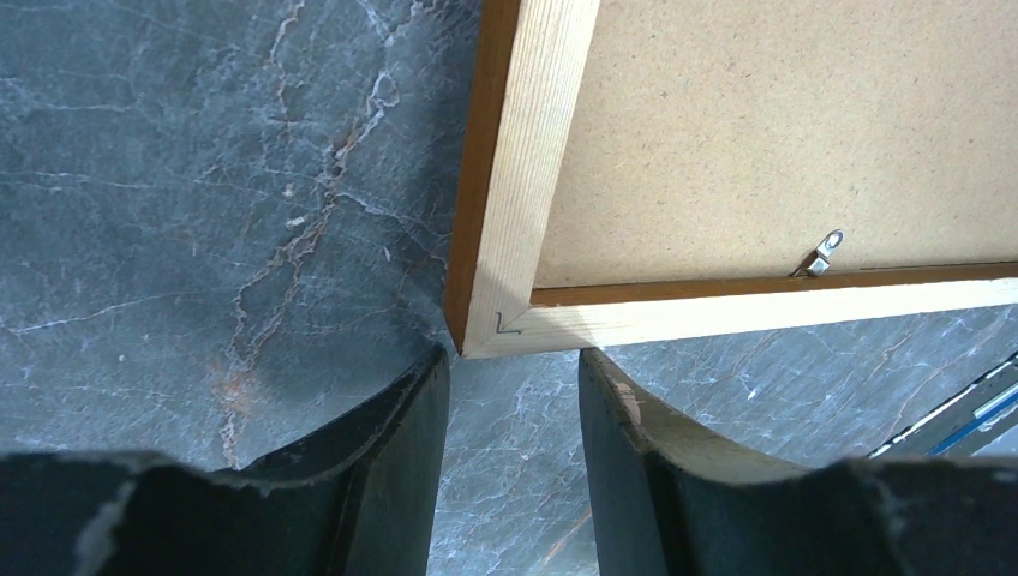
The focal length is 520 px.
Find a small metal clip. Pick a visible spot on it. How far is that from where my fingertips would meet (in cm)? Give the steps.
Where the fingertips would meet: at (510, 354), depth ≈ 14.9 cm
Small metal clip: at (814, 264), depth ≈ 16.5 cm
Forward = object depth - fingertip depth = 16.5 - 14.9 = 1.6 cm
Right of the fingertips ≈ 9.7 cm
Down from the fingertips ≈ -2.7 cm
Distance = √(forward² + right² + down²) = √(1.6² + 9.7² + (-2.7)²) = 10.2 cm
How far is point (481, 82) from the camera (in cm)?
10.2
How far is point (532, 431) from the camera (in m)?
0.187
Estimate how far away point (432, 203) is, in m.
0.121
